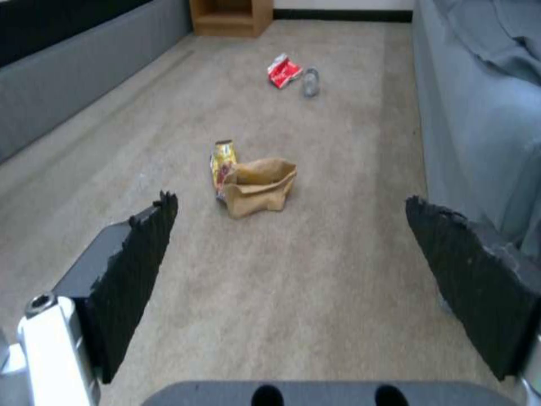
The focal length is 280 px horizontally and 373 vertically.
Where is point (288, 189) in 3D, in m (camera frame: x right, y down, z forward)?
(0.043, -0.028, 0.673)

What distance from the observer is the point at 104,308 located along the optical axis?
0.071m

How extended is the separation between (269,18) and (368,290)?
5.125 feet

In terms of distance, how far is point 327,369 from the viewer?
1.410 feet

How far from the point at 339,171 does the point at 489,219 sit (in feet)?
1.384

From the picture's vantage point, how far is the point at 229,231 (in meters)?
0.629

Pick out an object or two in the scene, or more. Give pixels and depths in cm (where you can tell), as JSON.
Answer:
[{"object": "gold snack wrapper", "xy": [222, 160], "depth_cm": 77.2}, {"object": "small clear bottle", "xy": [310, 82]}, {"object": "crumpled brown paper bag", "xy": [259, 188], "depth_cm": 65.0}, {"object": "red-and-white packet", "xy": [283, 70], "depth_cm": 114.7}]

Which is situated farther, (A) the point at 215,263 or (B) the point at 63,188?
(B) the point at 63,188

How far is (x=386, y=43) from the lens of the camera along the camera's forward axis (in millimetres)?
1372

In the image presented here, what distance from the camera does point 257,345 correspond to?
460 millimetres

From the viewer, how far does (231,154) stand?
0.786 m

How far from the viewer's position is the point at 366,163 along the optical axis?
75.6 centimetres

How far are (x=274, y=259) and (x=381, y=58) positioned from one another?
102.3 cm

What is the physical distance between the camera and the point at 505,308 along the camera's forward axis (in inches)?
2.99

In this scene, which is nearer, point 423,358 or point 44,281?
point 423,358

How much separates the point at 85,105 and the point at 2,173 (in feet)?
1.163

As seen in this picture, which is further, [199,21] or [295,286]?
[199,21]

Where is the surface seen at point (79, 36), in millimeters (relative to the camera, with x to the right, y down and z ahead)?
(-741, -490, 1053)
